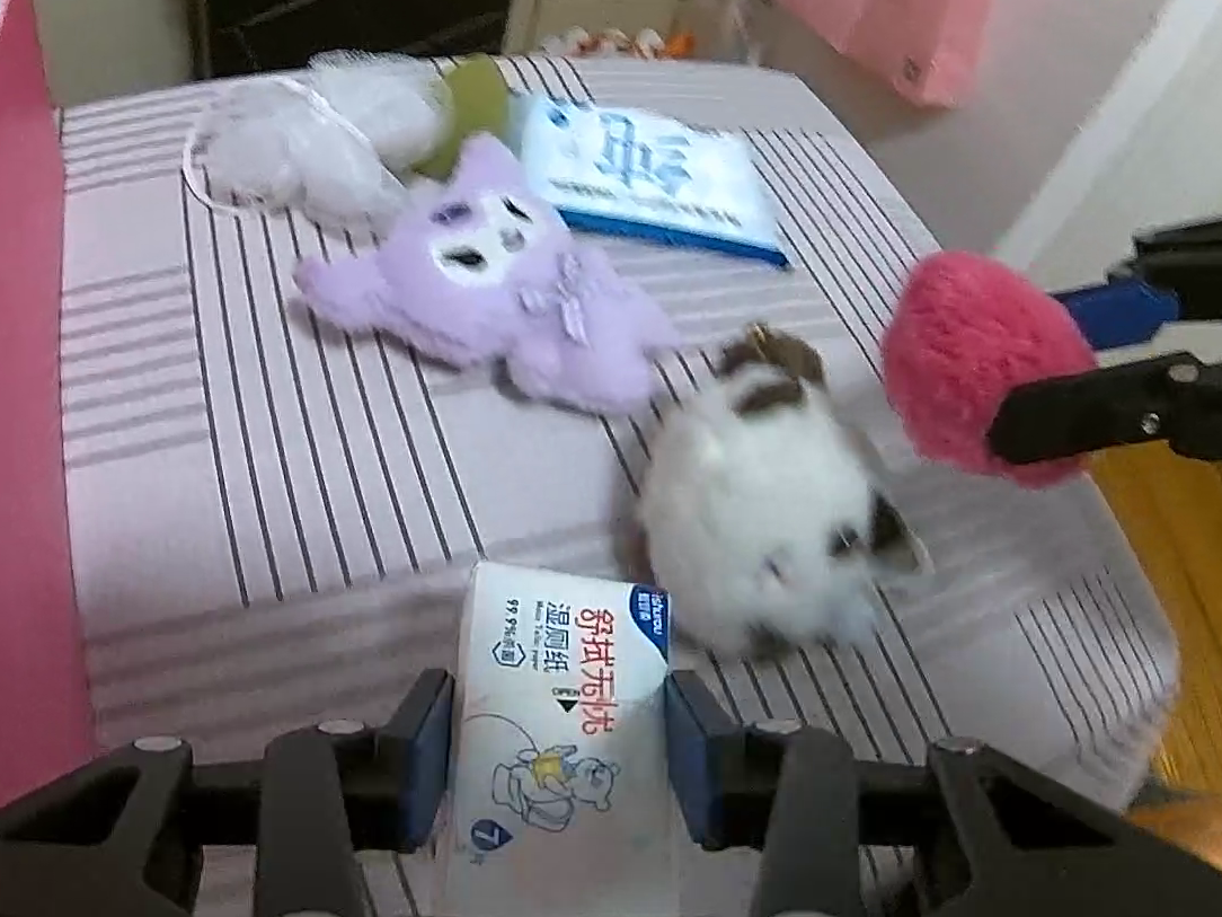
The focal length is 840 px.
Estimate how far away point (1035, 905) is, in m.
0.06
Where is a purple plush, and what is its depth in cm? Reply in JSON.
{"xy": [497, 283], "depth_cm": 26.0}
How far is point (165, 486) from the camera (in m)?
0.24
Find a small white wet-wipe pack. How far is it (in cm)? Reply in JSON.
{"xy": [565, 701], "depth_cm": 15.4}
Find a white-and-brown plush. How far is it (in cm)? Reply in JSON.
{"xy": [768, 520], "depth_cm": 20.1}
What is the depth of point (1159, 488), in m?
1.30
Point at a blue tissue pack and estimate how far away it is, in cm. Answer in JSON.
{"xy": [644, 176], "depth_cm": 33.7}
